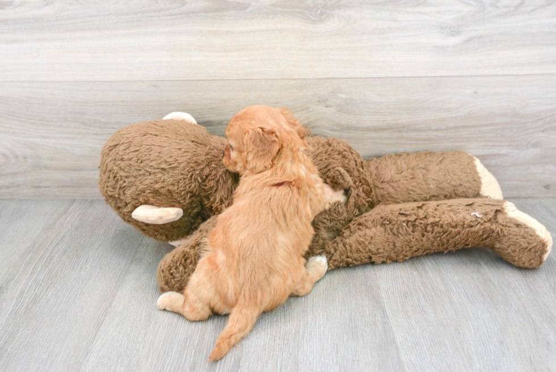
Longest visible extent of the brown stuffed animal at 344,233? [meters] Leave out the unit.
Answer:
0.620
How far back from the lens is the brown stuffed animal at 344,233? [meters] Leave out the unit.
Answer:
0.794
